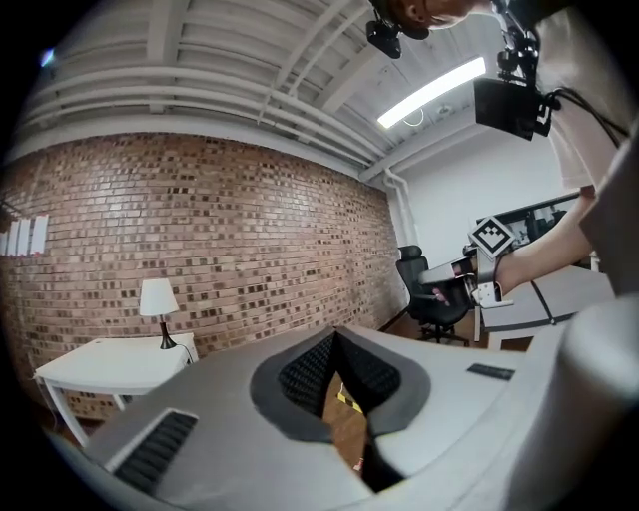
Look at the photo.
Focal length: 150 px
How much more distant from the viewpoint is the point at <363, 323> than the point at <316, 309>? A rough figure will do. Around 35 centimeters
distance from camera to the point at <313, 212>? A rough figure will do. Around 152 centimeters
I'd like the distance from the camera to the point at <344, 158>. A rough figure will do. Around 201 centimeters
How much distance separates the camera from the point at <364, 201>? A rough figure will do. Around 217 centimeters
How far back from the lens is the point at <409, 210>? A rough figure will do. Around 216 centimeters
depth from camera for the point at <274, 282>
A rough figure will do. Around 115 centimeters
